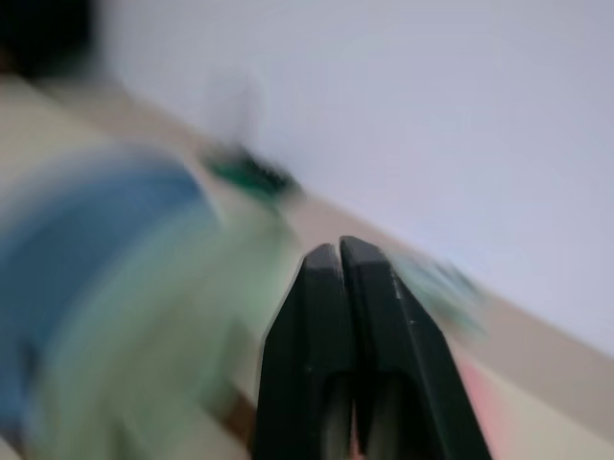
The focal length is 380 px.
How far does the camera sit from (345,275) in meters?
0.076

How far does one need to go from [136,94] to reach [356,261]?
93.0 centimetres

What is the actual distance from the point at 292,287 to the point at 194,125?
2.679ft

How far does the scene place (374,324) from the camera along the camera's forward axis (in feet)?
0.205

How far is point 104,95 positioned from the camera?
84.6cm

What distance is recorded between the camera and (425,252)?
2.110ft

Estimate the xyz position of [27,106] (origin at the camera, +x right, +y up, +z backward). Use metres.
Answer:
(-0.540, 0.244, -0.733)

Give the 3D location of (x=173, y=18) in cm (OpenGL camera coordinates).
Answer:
(-26.4, 43.2, -76.4)

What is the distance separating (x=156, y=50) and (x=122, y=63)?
0.357 feet

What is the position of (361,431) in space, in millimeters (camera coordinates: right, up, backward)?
(10, -36, -67)

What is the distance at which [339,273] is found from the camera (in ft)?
0.248

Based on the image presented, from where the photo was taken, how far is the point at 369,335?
0.203 feet

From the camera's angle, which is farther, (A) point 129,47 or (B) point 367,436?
(A) point 129,47

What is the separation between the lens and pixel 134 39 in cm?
81.4

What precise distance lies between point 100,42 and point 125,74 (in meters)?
0.094

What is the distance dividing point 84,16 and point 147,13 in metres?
0.165

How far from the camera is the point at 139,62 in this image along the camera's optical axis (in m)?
0.829

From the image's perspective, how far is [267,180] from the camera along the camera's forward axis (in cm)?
69.9

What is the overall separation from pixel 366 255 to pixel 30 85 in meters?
1.066
